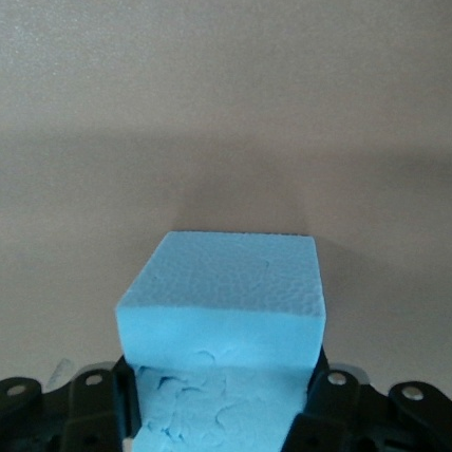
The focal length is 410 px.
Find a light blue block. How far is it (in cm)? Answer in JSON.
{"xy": [221, 317], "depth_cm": 11.5}
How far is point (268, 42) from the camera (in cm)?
14.9
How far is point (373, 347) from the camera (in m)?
0.178
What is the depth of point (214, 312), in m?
0.114
